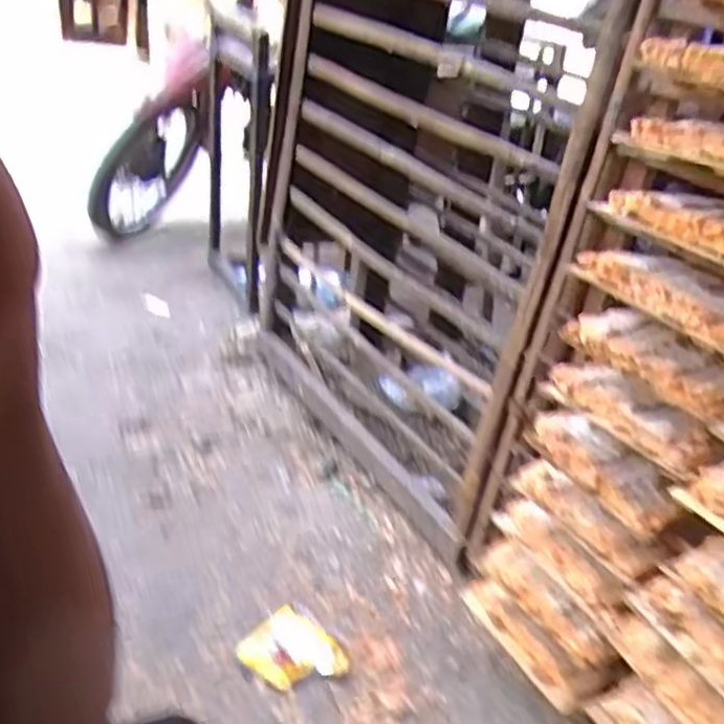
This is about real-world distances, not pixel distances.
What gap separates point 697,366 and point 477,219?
3.421 ft

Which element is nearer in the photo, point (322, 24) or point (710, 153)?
point (710, 153)

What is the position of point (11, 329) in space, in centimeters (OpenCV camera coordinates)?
(-7.7, -0.7, 16.2)

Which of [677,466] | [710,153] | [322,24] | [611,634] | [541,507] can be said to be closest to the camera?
[710,153]

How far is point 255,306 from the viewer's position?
7.449ft

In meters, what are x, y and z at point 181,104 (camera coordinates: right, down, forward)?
(-0.551, -0.788, 2.271)

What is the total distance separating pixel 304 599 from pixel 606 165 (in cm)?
80.9

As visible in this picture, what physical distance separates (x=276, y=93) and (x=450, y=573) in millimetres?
1183

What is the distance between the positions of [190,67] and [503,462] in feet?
5.295

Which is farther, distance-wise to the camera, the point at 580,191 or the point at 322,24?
the point at 322,24

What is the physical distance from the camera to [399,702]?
1080mm

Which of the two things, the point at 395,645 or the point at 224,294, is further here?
the point at 224,294

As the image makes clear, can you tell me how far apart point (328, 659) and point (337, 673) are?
2.6 cm

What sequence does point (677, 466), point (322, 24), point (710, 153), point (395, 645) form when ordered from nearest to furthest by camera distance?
point (710, 153), point (677, 466), point (395, 645), point (322, 24)

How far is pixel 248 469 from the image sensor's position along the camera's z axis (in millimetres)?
1498

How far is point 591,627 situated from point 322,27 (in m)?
1.181

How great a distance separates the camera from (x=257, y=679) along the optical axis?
3.510 ft

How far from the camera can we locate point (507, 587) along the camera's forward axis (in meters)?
1.134

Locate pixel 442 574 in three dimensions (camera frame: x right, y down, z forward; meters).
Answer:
(0.143, 0.378, 1.316)

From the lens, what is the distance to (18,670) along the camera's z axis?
232mm

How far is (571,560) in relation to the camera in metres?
1.018

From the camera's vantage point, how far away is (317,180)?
1.575 meters

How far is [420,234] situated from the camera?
1.836 m
